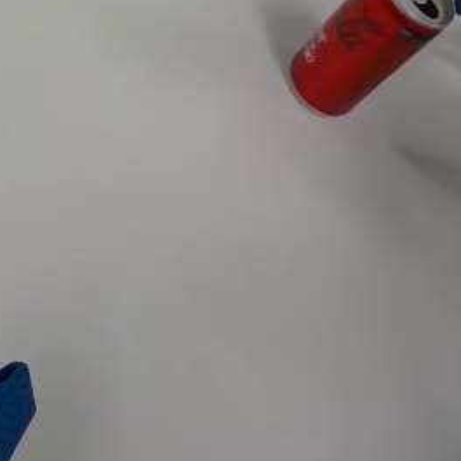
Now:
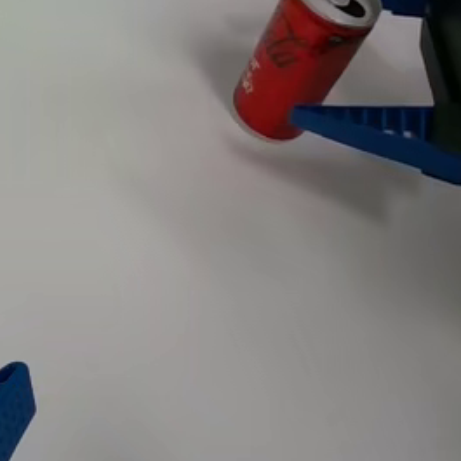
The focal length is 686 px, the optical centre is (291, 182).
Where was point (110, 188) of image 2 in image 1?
[163, 119]
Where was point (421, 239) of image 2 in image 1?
[432, 238]
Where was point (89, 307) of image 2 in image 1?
[124, 221]
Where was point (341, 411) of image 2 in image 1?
[328, 373]
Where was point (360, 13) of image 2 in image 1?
[434, 14]
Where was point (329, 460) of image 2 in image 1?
[308, 413]
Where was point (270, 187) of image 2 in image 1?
[307, 155]
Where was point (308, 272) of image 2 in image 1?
[325, 241]
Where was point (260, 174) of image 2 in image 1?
[300, 141]
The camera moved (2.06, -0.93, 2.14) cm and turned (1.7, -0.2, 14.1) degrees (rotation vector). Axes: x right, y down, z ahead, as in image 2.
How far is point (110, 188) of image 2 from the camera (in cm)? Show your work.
Same point in image 1: (163, 119)
Lens distortion: small
Corrected for the turn = (163, 119) rotated by (-1.7, 0.2, -14.1) degrees = (157, 172)
Parallax in x = 157 - 110 = 47 px
Pixels from centre = 157 - 291 = -134 px
Depth = (focal length * move right - pixels from centre * move ahead) / parallax = (686 * 2.06 - (-134) * 2.14) / 47 = (1413.16 - (-286.76)) / 47 = 1699.92 / 47 = 36.2 cm
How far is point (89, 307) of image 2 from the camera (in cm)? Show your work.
Same point in image 1: (124, 221)
Lens distortion: small
Corrected for the turn = (124, 221) rotated by (-1.7, 0.2, -14.1) degrees = (143, 281)
Parallax in x = 143 - 89 = 54 px
Pixels from centre = 143 - 291 = -148 px
Depth = (focal length * move right - pixels from centre * move ahead) / parallax = (686 * 2.06 - (-148) * 2.14) / 54 = (1413.16 - (-316.72)) / 54 = 1729.88 / 54 = 32.0 cm
